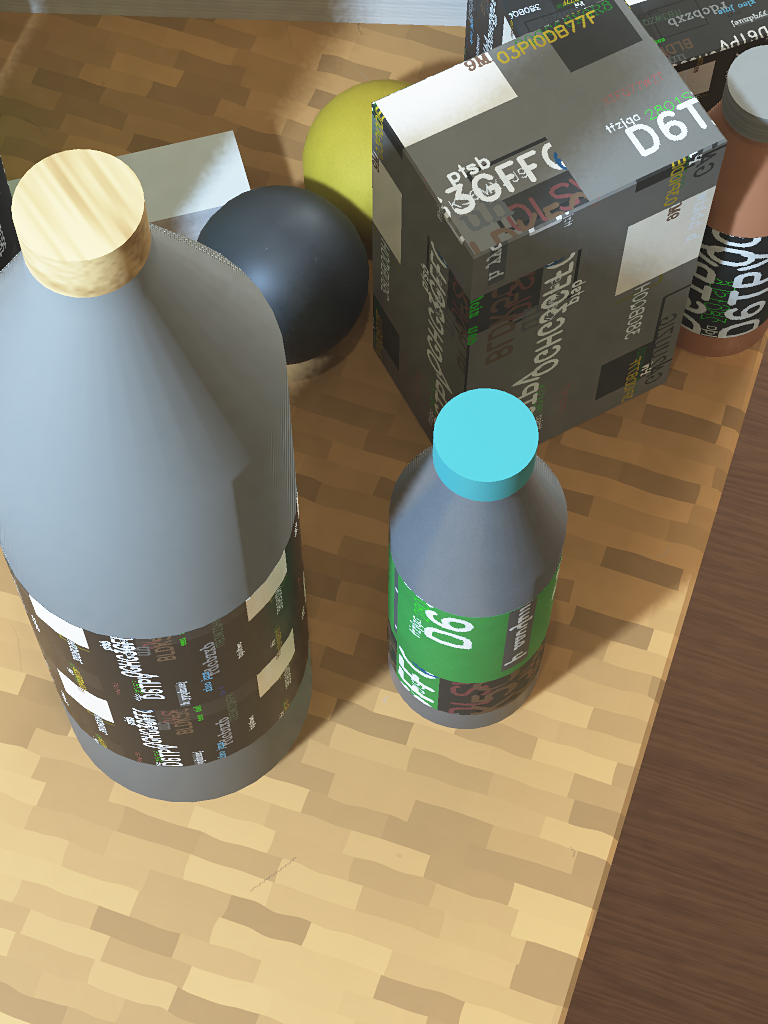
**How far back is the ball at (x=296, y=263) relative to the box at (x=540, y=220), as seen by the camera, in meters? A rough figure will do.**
0.11

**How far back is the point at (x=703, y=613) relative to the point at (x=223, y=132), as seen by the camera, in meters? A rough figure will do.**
0.86

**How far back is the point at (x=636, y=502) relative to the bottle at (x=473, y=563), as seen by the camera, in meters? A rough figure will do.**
0.16

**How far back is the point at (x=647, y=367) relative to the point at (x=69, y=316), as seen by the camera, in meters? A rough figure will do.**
0.30

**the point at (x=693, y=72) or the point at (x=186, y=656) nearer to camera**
point at (x=186, y=656)

